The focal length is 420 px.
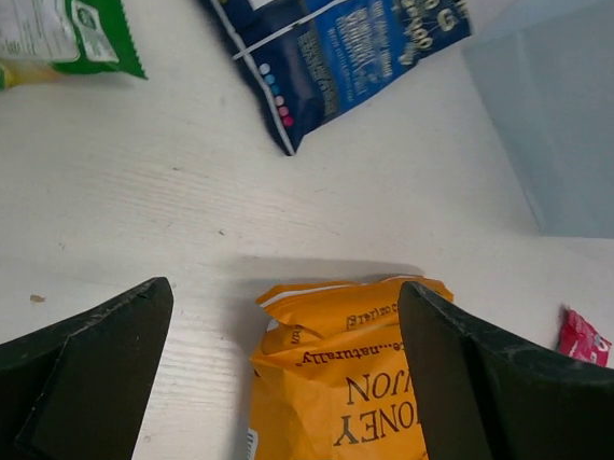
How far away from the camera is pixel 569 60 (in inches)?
11.82

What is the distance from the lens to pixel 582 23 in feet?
0.918

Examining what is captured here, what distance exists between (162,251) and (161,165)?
51 millimetres

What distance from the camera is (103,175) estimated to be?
231 mm

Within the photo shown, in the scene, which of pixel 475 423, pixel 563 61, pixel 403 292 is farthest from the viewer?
pixel 563 61

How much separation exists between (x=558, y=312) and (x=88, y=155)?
0.472 meters

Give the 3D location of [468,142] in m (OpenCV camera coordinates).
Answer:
(0.141, -0.076, 0.373)

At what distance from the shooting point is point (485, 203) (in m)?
0.388

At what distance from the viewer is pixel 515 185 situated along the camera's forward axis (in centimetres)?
41.0

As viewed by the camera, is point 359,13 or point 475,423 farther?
point 359,13

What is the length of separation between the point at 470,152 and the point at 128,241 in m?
0.291

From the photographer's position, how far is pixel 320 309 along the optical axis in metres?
0.241

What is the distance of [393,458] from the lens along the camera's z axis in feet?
0.871

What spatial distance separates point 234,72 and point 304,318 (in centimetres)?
15.7

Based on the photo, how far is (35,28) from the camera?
18.5 cm

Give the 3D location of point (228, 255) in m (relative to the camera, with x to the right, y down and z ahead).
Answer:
(-0.050, 0.017, 0.269)

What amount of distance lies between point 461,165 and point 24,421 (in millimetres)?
363

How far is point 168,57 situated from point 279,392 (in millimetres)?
207

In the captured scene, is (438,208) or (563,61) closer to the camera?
(563,61)

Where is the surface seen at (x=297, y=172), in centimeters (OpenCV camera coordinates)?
(-0.6, -3.9, 29.1)

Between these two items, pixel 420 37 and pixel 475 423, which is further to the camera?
pixel 420 37

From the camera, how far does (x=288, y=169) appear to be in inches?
11.32

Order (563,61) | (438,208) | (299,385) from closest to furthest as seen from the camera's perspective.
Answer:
(299,385)
(563,61)
(438,208)
